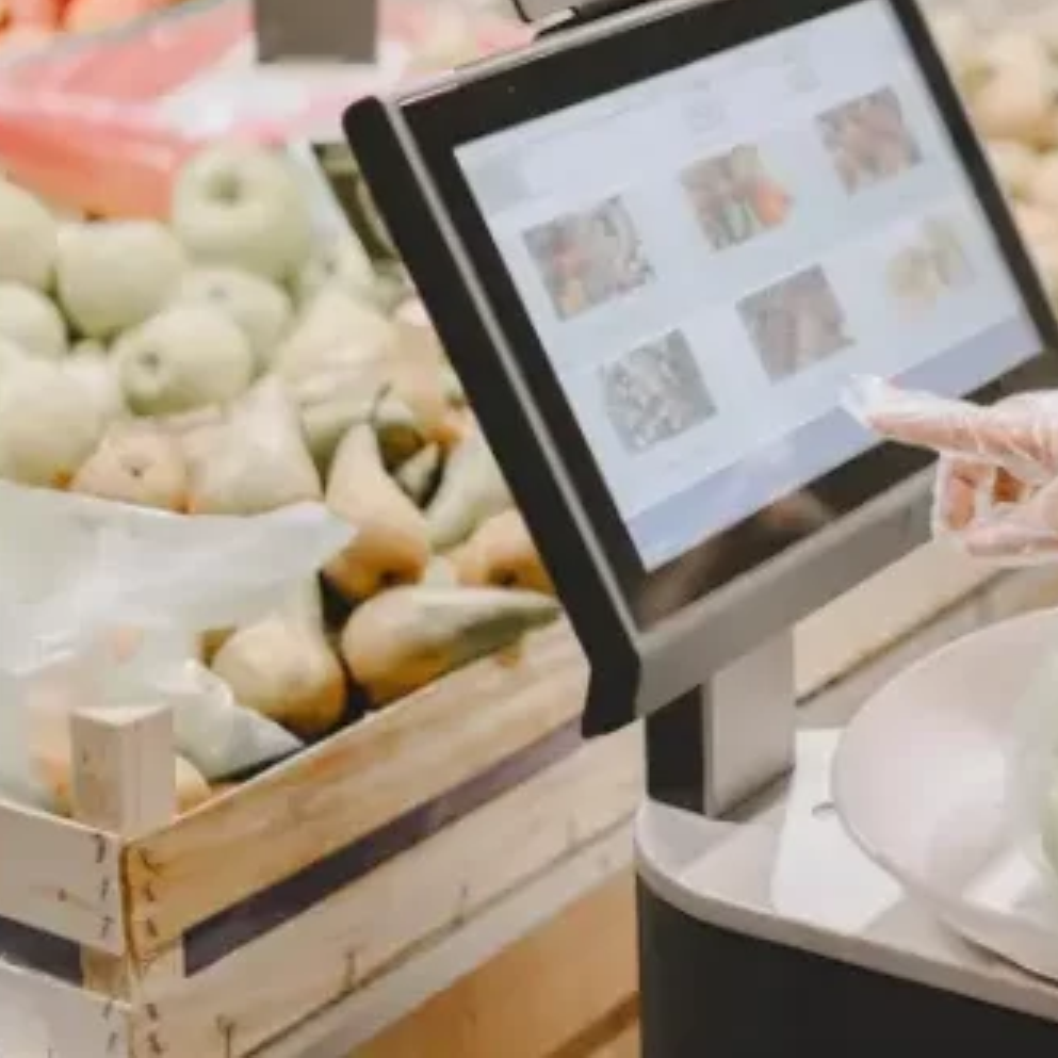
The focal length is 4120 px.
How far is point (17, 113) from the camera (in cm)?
257.5
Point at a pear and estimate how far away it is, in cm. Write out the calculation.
Pixel: (433, 634)
Endpoints: (343, 660), (557, 602)
Size in pixels = sqrt((557 - 343)**2 + (660 - 602)**2) = 222 px
True size ~ 11.1 cm
Depth = focal length * true size / size in pixels = 4120 * 11.1 / 222 = 206.0 cm
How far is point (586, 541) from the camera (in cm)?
174.7
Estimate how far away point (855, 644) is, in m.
2.298
